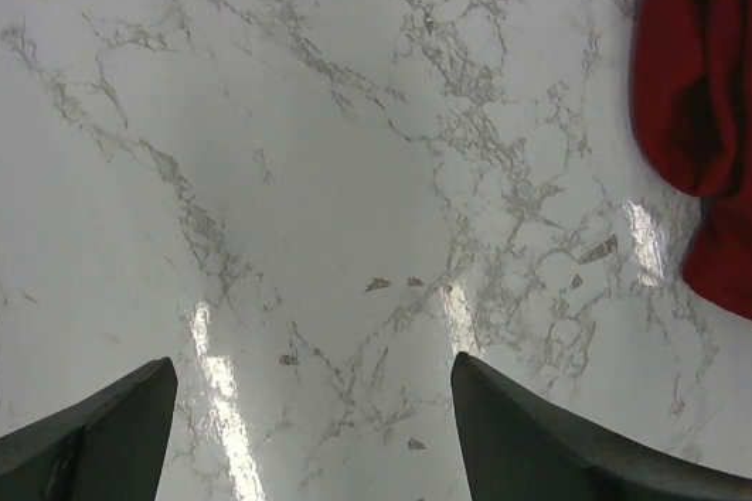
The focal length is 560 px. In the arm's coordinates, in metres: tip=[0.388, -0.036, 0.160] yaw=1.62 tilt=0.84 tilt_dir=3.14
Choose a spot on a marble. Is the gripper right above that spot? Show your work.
Marble: pixel (300, 179)
Going straight down, the gripper lands at: (297, 325)
Gap right in the picture ≈ 0.002 m
Gap up in the picture ≈ 0.077 m
Picture right, in the arm's axes = (cos(yaw), sin(yaw)) = (cos(1.62), sin(1.62)) = (-0.049, 0.999)
Picture up, in the arm's axes = (-sin(yaw), cos(yaw)) = (-0.999, -0.049)
Move = gap right * picture right + gap up * picture up = 0.002 * (-0.049, 0.999) + 0.077 * (-0.999, -0.049) = (-0.077, -0.002) m
New position = tip + move = (0.388, -0.036) + (-0.077, -0.002) = (0.311, -0.038) m
Distance to move = sqrt((-0.077)^2 + (-0.002)^2) = 0.077 m
Lined up (within 0.02 m)? 0.077 >= 0.02, so no
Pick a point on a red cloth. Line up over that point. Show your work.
Red cloth: pixel (697, 65)
Going straight down, the gripper lands at: (297, 325)
Gap right in the picture ≈ 0.204 m
Gap up in the picture ≈ 0.132 m
Picture right, in the arm's axes = (cos(yaw), sin(yaw)) = (cos(1.62), sin(1.62)) = (-0.049, 0.999)
Picture up, in the arm's axes = (-sin(yaw), cos(yaw)) = (-0.999, -0.049)
Move = gap right * picture right + gap up * picture up = 0.204 * (-0.049, 0.999) + 0.132 * (-0.999, -0.049) = (-0.142, 0.197) m
New position = tip + move = (0.388, -0.036) + (-0.142, 0.197) = (0.246, 0.161) m
Distance to move = sqrt((-0.142)^2 + 0.197^2) = 0.243 m
Already lined up (within 0.02 m)? 0.243 >= 0.02, so no
